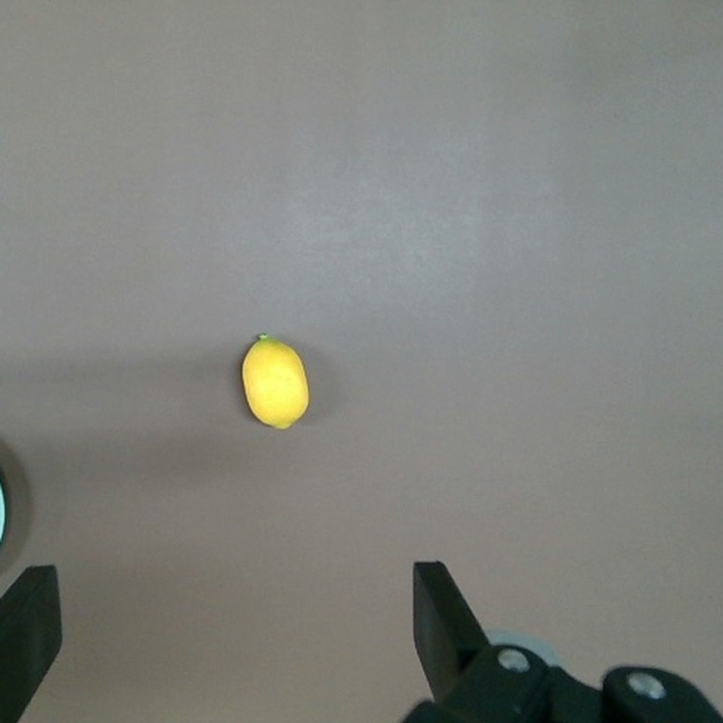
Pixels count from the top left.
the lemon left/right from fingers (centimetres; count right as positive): 1.3
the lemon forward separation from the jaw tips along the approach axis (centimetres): 40.1
